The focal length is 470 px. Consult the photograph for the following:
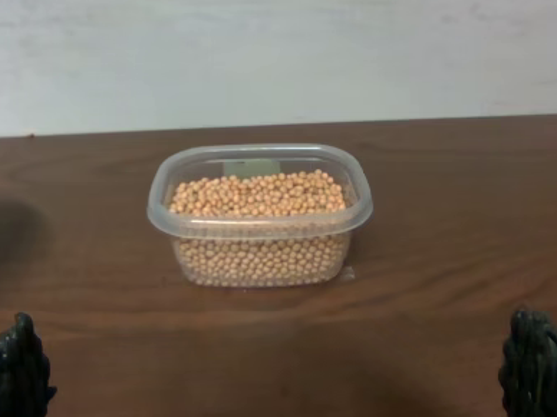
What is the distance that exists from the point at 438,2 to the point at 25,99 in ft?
1.688

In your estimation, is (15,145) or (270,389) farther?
(15,145)

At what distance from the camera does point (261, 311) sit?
32.9cm

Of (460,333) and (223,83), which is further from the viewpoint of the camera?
(223,83)

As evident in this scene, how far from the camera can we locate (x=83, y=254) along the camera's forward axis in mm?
383

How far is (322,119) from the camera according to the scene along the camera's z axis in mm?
618

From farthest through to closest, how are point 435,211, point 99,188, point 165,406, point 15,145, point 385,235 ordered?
1. point 15,145
2. point 99,188
3. point 435,211
4. point 385,235
5. point 165,406

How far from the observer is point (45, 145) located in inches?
22.13

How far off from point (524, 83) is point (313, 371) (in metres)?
0.526

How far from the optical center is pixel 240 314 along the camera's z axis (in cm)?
32.6

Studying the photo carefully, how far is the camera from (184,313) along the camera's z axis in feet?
1.075

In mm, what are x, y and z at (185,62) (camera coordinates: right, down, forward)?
(-112, -177, 558)

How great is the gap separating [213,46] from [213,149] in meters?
0.226

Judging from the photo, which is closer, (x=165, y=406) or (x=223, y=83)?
(x=165, y=406)

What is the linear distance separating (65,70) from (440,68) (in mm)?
465

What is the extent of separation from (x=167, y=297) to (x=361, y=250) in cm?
16.0

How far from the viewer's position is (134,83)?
564 millimetres

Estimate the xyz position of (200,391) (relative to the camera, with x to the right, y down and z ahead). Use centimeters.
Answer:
(-4.6, 10.8, 27.4)

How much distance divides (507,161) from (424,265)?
0.759ft

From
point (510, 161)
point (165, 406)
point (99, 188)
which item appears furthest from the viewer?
point (510, 161)

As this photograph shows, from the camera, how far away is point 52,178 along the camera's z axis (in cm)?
49.2

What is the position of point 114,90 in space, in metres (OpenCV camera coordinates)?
(-0.203, -0.145, 0.566)

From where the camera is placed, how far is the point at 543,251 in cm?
38.8
